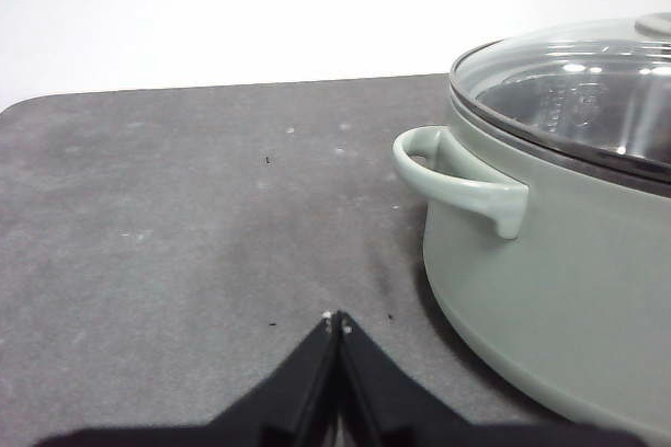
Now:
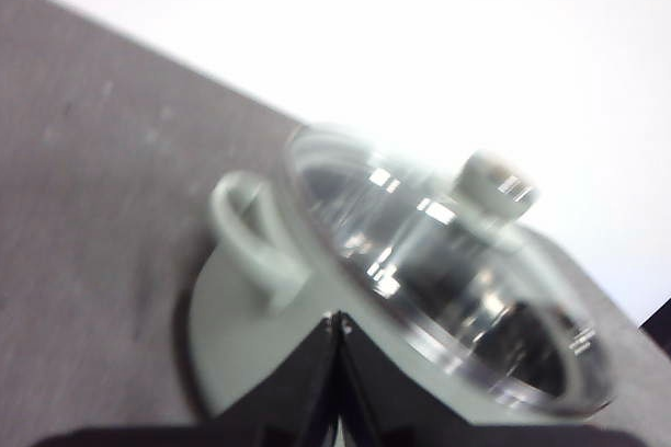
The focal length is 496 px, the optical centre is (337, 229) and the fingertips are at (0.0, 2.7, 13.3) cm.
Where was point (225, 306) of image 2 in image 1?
[456, 257]
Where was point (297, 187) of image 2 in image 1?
[478, 110]
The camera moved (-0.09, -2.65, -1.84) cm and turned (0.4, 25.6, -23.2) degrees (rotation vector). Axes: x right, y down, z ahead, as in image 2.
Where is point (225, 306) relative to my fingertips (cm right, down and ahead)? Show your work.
Same point in image 1: (456, 257)
Lens distortion: small
Without the rotation = (456, 257) rotated by (-0.4, -25.6, 23.2) degrees = (215, 260)
Shift in y = 260 - 306 = -46 px
Pixels from centre = 260 - 229 = 31 px
Depth = (focal length * move down - pixels from centre * move ahead) / shift = (496 * (-2.65) - 31 * (-1.84)) / (-46) = (-1314.4 - (-57.04)) / (-46) = -1257.36 / (-46) = 27.3 cm
Right of the camera = (x - centre x) * depth / focal length = (225 - 337) * 27.3 / 496 = -6.2 cm
Down from the camera = (y - centre y) * depth / focal length = (306 - 229) * 27.3 / 496 = 4.2 cm
From the fingertips = (right, down, depth) - fingertips = (-6.2, 4.2, 27.3) - (0.0, 2.7, 13.3) = (-6.2, 1.5, 14.0) cm
Between the fingers? no
